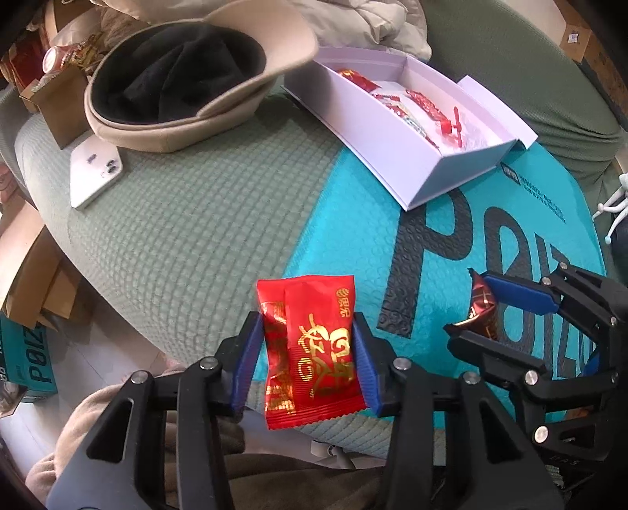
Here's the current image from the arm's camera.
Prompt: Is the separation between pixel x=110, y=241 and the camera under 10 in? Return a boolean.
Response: True

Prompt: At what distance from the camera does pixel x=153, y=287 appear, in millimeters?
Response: 140 mm.

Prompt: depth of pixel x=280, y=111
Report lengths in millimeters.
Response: 234 mm.

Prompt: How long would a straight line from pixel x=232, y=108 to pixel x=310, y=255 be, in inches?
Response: 6.0 in.

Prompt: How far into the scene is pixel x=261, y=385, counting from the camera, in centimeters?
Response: 12.0 cm.

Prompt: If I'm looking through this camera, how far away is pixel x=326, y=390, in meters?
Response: 0.097 m.

